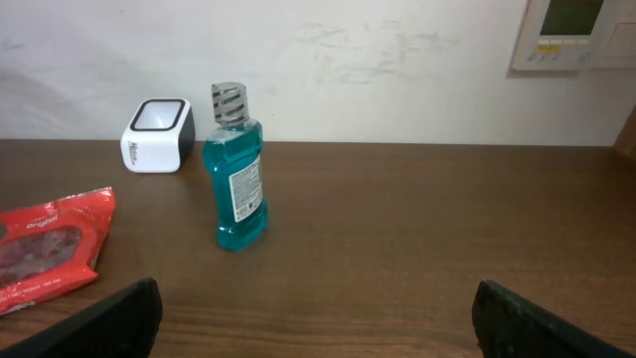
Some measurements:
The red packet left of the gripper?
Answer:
Yes.
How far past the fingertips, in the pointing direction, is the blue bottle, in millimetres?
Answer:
213 mm.
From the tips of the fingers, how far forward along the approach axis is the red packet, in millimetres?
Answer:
237 mm.
